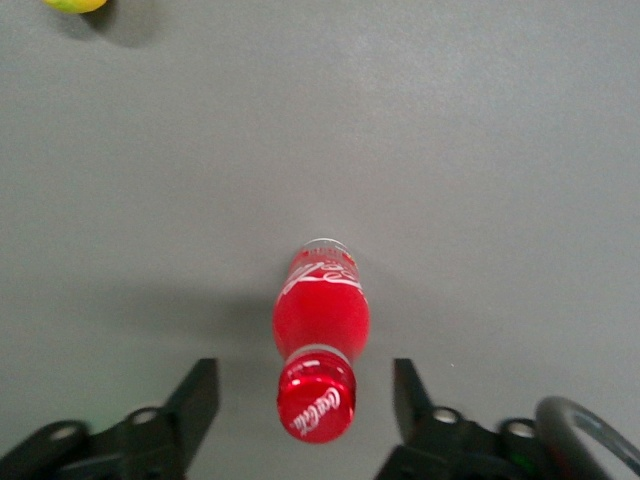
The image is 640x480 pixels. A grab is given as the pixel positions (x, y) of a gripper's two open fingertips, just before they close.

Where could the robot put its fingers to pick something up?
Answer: [[256, 363], [377, 364]]

